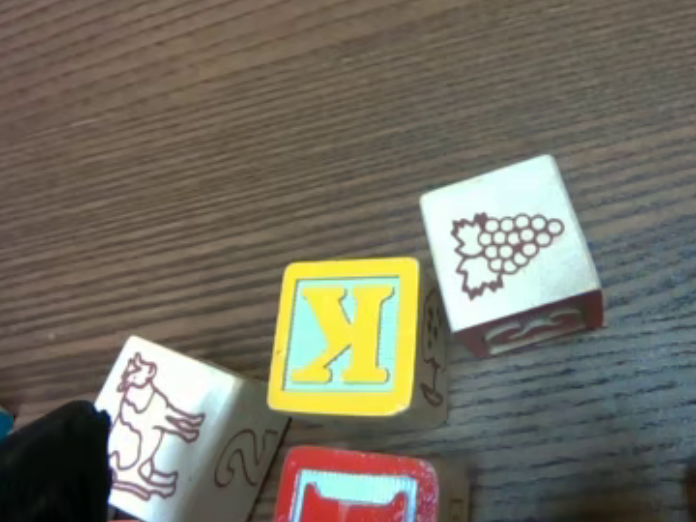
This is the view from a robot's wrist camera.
If a curtain were drawn across the photo starting from the left edge, would the white cube near column 509, row 246 be hidden before the centre is?
1) yes
2) no
2) no

Camera's view: is rightward or leftward the way to push the white cube near column 509, row 246 so it ends up touching the yellow cube near column 358, row 362?
1) leftward
2) rightward
1) leftward

